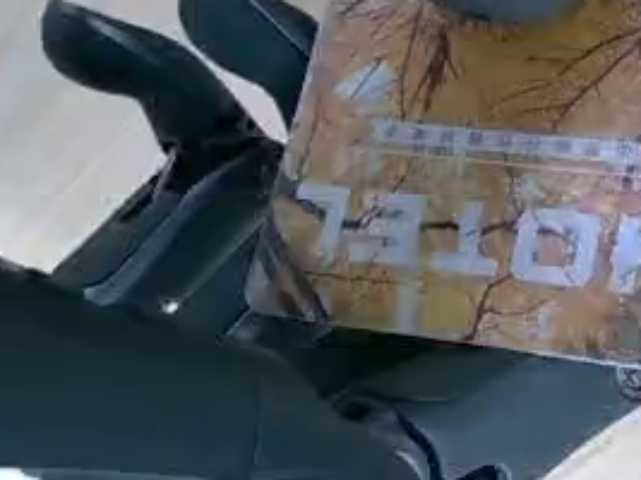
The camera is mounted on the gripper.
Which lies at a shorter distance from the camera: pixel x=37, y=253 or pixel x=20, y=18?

Pixel x=20, y=18.

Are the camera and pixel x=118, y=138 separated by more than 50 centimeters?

No.

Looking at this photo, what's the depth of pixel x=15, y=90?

22 centimeters.

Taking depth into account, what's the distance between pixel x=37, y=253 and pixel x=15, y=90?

4 centimeters.

